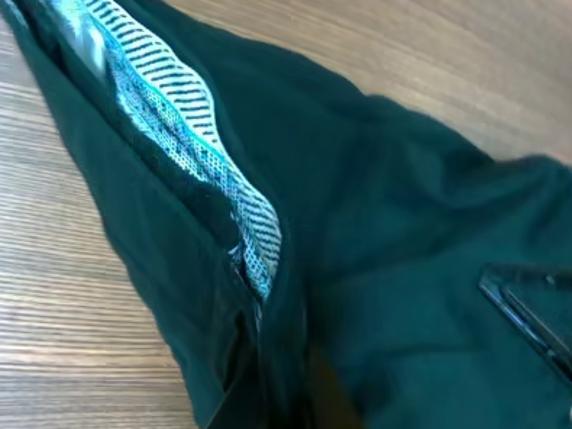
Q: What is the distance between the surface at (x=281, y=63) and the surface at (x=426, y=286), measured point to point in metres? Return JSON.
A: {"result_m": 0.190}
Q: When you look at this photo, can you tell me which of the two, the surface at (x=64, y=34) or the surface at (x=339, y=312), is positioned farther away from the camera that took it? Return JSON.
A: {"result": "surface at (x=339, y=312)"}
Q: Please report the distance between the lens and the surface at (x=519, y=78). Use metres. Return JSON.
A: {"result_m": 0.409}
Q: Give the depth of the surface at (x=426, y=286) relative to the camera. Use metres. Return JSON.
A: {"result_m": 0.346}
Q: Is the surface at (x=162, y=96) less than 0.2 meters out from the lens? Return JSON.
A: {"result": false}
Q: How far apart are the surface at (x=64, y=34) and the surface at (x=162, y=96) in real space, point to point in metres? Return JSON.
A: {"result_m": 0.058}
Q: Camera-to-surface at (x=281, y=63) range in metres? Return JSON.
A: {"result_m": 0.304}
